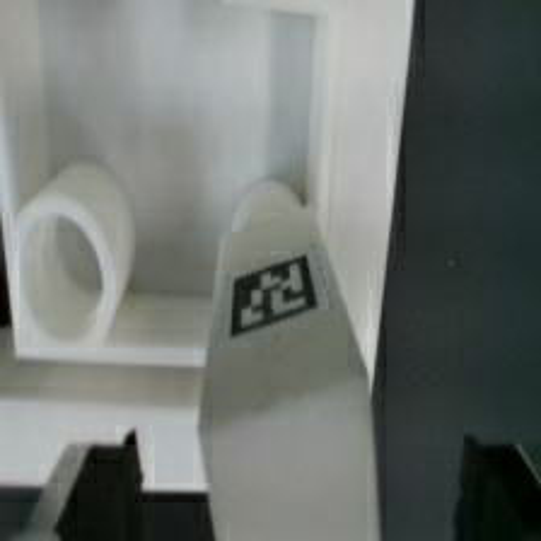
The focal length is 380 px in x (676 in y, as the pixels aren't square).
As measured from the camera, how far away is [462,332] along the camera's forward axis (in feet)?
0.565

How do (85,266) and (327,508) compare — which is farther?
(85,266)

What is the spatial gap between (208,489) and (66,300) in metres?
0.101

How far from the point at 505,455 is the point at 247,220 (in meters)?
0.091

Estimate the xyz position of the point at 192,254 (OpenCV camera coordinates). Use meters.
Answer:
(-0.033, -0.003, 0.154)

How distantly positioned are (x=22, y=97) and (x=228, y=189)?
70 mm

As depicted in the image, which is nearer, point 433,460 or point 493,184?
point 493,184

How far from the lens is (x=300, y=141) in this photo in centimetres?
14.8

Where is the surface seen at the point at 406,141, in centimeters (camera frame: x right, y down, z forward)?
(5.3, -2.8, 15.3)

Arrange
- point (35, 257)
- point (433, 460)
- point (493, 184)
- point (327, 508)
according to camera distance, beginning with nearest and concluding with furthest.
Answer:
point (327, 508), point (35, 257), point (493, 184), point (433, 460)

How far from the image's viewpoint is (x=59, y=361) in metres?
0.144

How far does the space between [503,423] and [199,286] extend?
0.149 m

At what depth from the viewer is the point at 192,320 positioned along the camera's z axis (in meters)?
0.150

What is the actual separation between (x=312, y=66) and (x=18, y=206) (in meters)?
0.104

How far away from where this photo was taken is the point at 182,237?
0.152 meters

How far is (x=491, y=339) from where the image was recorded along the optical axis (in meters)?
0.174

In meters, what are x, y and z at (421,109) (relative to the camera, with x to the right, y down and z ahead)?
(0.058, -0.035, 0.150)

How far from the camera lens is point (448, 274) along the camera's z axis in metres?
0.166

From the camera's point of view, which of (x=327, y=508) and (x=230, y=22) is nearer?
(x=327, y=508)

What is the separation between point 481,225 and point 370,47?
80mm

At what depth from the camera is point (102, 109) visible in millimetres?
140

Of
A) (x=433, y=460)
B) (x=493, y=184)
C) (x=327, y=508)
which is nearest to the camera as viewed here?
(x=327, y=508)

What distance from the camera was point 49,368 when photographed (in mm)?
142
